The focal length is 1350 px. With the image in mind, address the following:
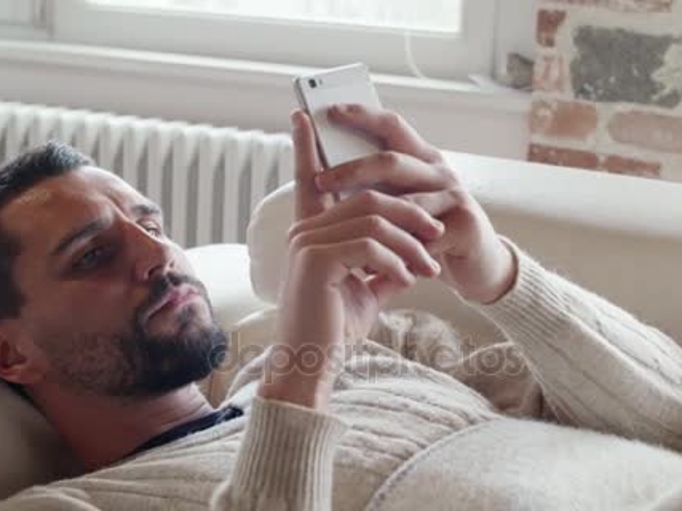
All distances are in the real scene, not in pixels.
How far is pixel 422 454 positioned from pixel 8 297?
1.55 ft

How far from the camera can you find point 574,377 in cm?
136

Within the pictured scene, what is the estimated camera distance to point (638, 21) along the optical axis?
85.3 inches

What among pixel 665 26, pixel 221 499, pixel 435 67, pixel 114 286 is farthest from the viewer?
pixel 435 67

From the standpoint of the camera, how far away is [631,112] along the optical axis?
2.20 m

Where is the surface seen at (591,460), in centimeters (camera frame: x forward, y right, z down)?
(126, 23, 19)

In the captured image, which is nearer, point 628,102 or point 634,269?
point 634,269

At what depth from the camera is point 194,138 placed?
249cm

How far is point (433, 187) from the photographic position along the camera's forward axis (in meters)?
1.24

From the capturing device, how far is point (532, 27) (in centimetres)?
243

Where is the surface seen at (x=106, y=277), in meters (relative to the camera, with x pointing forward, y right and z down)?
(1.41, -0.24, 0.02)

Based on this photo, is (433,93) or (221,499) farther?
(433,93)

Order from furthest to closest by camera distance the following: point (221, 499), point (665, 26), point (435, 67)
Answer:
point (435, 67) → point (665, 26) → point (221, 499)

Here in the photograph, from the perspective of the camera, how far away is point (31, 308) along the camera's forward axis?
141 cm

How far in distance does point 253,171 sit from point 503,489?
1.35 m

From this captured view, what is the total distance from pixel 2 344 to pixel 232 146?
42.9 inches

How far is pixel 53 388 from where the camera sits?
144 cm

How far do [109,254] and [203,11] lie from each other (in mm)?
1346

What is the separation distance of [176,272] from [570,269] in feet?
1.42

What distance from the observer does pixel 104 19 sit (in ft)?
9.01

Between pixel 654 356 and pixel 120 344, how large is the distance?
0.55m

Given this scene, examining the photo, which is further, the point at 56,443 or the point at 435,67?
the point at 435,67

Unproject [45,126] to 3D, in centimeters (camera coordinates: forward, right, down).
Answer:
(257, -56, -24)
